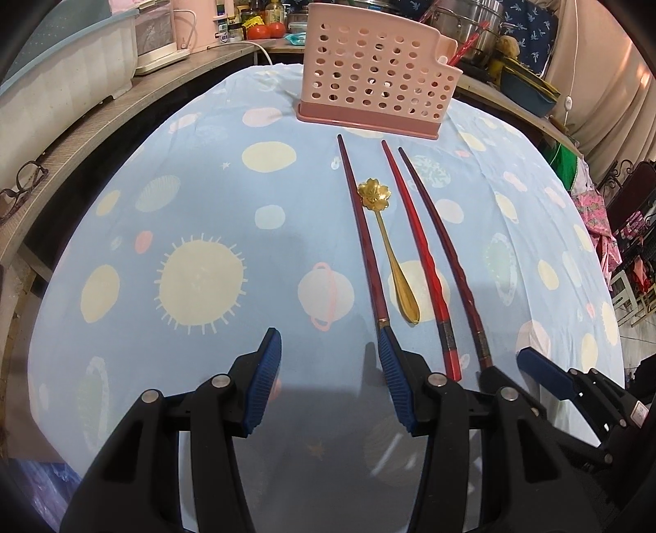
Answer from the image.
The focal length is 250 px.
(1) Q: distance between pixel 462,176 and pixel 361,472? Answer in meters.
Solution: 0.284 m.
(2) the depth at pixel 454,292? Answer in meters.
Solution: 0.163 m.
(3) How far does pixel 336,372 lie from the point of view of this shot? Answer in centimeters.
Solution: 13.1 cm.
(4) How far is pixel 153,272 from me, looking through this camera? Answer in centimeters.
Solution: 14.7 cm.
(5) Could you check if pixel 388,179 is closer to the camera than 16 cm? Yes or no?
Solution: No.
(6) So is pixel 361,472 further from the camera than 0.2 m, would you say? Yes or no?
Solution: No.
